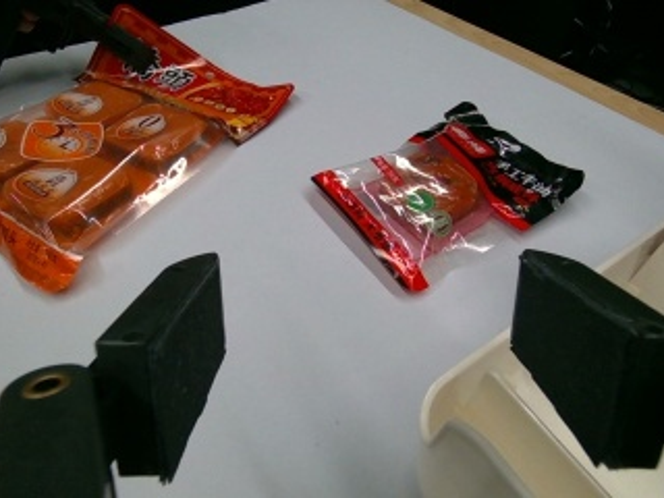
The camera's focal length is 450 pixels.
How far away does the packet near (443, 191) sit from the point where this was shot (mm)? The camera is 286 mm from the packet near (443, 191).
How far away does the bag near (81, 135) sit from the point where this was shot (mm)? The camera is 333 mm from the bag near (81, 135).
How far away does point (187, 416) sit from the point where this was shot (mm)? The camera is 76 mm from point (187, 416).
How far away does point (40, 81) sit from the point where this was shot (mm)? The camera is 414 mm from point (40, 81).
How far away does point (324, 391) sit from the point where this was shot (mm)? The camera is 216 mm from point (324, 391).
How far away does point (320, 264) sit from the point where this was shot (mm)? The camera is 271 mm from point (320, 264).
